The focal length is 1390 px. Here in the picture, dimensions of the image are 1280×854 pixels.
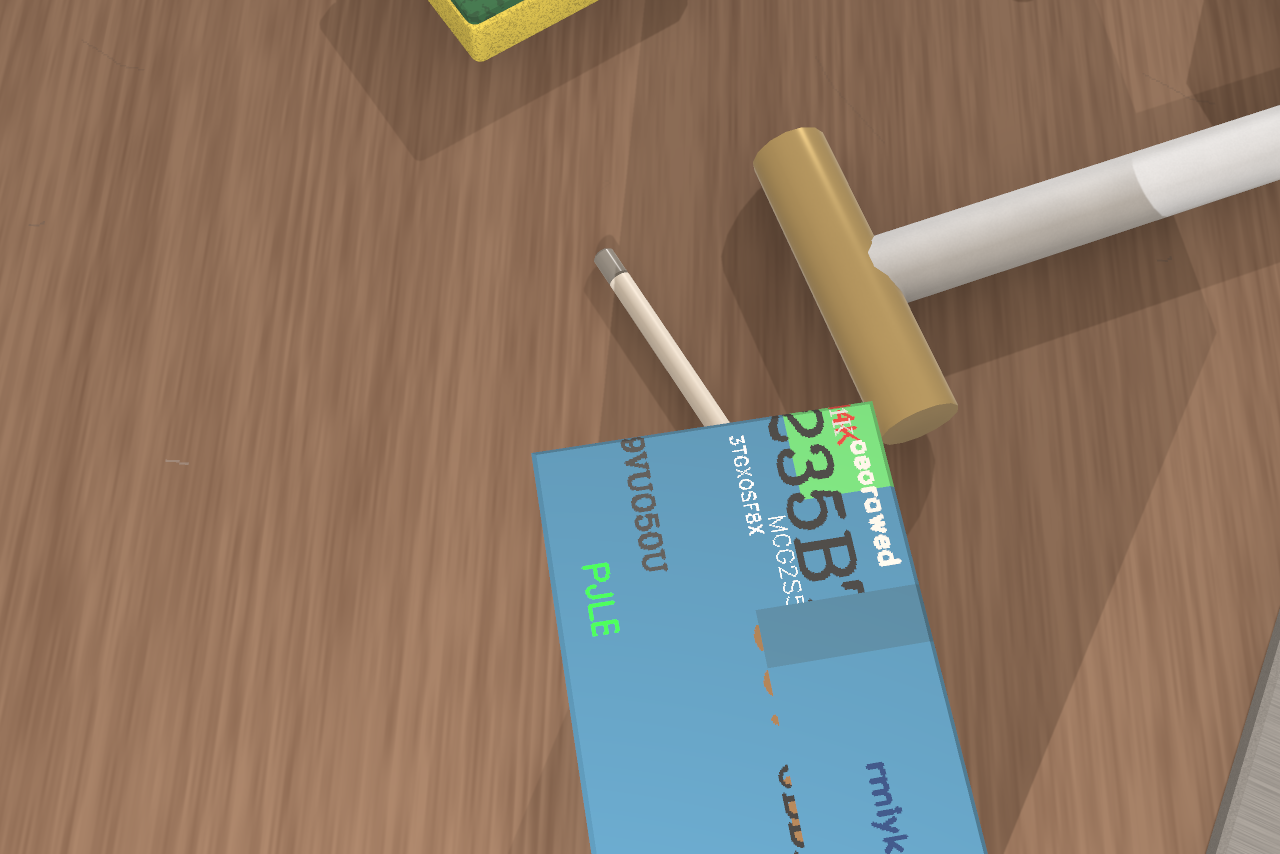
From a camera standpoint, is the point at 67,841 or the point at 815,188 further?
the point at 815,188

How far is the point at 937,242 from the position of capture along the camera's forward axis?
18.02 inches

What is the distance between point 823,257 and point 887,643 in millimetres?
254

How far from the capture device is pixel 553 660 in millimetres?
428

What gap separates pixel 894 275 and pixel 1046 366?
6.3cm

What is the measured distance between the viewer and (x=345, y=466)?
0.452m

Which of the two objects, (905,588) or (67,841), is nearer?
(905,588)

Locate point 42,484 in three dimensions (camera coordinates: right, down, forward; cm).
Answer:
(-19.3, 1.9, 44.8)

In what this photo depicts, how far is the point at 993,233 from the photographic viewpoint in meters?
0.460

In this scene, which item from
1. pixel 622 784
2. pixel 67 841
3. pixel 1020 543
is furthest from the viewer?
pixel 1020 543

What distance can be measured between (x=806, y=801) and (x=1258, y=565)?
0.289m

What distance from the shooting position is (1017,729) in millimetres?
422

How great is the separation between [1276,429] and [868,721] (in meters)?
0.306

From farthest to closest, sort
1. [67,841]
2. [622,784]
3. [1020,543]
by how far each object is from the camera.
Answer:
[1020,543] > [67,841] > [622,784]

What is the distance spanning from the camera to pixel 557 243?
485mm

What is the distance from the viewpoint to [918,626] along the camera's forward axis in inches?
8.72

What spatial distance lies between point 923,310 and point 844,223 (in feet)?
0.145

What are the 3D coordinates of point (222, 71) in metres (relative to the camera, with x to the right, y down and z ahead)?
(-0.154, -0.131, 0.511)

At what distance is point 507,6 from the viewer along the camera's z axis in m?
0.494

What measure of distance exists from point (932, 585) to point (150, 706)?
0.802 ft

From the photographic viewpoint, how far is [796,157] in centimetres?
46.9

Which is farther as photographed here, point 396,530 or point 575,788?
point 396,530

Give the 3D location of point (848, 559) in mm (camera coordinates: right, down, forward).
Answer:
(34, 22, 226)
